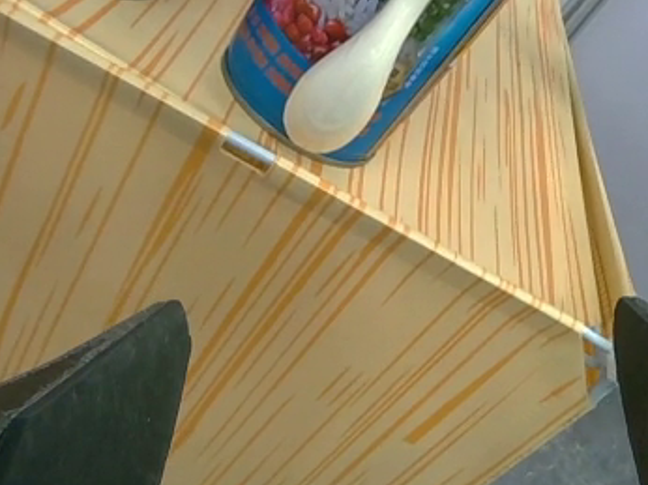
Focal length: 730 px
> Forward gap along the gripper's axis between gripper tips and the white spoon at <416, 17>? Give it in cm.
9.4 cm.
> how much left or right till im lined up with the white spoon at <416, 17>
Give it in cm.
Right 0.5 cm.
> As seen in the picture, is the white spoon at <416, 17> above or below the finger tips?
Above.
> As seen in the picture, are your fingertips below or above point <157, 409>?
Above.
